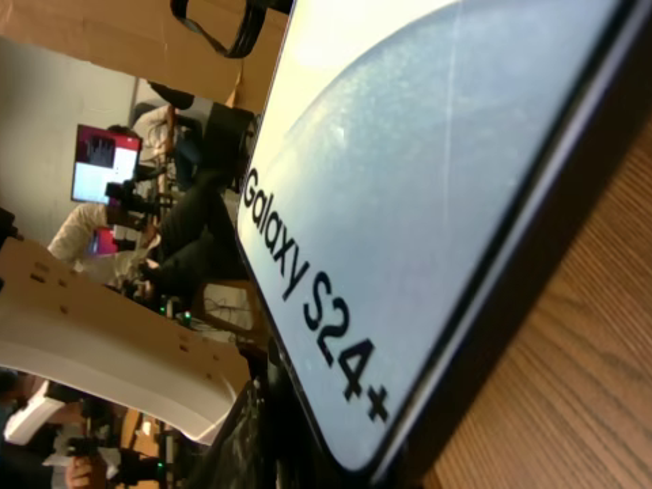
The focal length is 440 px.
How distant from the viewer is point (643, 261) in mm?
249

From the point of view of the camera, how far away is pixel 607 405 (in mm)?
253

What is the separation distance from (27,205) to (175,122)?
1.261m

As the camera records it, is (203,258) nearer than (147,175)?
Yes

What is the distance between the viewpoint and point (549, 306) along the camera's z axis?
0.954ft

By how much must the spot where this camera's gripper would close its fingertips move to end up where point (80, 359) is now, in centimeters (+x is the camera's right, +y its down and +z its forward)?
(-14.0, 3.5, 15.9)

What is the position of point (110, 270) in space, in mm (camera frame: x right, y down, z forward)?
(-998, 123, 1977)

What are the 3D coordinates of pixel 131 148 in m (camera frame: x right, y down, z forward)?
(-1.089, -0.535, 2.385)

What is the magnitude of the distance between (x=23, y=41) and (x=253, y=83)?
33.4cm

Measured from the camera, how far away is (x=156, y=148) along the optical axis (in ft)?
9.566

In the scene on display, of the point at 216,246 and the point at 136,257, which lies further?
the point at 136,257

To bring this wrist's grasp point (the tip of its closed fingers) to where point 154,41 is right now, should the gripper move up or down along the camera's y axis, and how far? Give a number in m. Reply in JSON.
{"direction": "up", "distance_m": 0.333}

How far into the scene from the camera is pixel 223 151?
322.5 centimetres

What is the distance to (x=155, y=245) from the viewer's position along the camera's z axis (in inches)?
76.80

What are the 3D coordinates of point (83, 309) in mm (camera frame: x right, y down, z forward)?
(-146, 39, 255)

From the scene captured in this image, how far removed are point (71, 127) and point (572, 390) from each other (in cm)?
364.2

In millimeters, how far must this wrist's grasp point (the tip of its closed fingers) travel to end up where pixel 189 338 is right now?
245

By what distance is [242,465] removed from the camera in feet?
0.208

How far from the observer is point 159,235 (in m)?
1.949

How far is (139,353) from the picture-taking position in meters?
0.272

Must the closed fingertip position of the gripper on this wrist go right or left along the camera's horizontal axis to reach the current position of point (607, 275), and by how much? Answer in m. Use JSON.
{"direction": "right", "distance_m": 0.169}

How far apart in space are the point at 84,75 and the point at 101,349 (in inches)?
139.20

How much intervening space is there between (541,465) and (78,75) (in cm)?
367.8

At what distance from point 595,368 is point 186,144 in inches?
126.48

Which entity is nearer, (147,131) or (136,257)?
(136,257)

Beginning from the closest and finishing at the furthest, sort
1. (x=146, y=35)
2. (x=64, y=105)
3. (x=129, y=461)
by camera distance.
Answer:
(x=146, y=35), (x=129, y=461), (x=64, y=105)

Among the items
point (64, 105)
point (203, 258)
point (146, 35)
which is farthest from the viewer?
point (64, 105)
